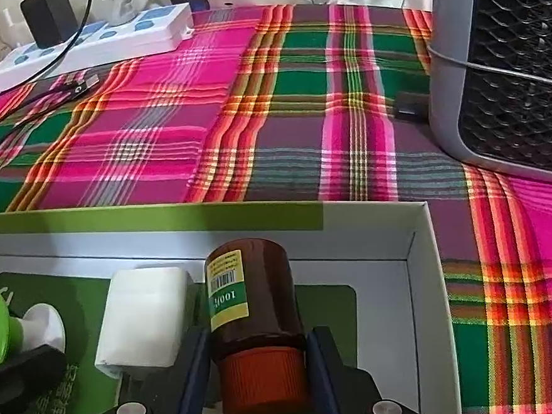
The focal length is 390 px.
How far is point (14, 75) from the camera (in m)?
0.344
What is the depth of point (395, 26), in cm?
30.2
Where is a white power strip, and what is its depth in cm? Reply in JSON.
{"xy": [157, 31], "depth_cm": 30.3}
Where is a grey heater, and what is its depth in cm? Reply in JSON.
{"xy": [544, 19], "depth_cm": 10.2}
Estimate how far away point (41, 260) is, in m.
0.181
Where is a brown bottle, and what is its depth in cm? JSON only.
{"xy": [258, 339], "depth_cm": 10.9}
